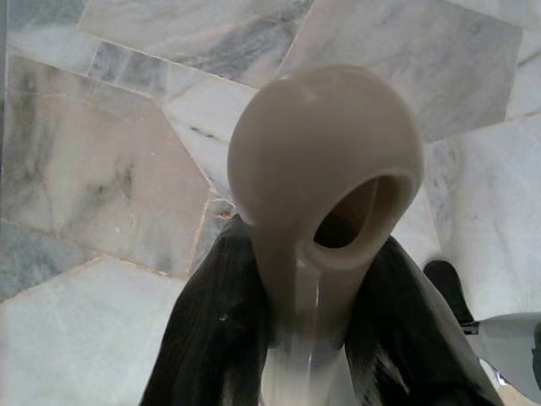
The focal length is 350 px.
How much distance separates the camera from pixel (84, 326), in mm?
634
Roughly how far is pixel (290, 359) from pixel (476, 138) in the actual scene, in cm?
72.3
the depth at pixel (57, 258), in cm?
64.4
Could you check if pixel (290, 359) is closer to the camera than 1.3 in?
No.
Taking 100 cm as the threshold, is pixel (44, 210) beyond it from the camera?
No.
